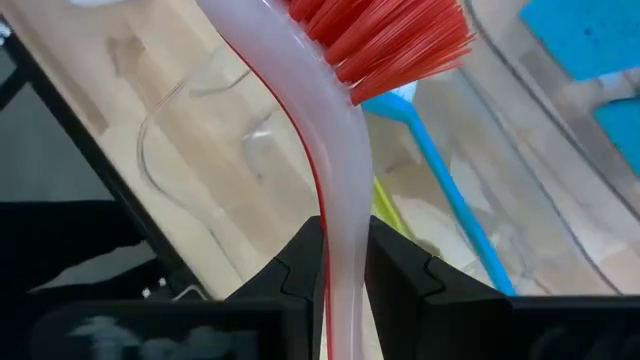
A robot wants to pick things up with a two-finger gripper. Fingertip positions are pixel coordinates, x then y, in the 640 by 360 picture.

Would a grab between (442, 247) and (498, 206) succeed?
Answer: Yes

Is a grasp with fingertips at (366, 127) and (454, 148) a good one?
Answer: No

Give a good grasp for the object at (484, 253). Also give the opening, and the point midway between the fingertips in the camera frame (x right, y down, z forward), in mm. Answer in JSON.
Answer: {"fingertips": [[432, 207], [472, 183]], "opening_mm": 34, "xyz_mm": [101, 13, 244]}

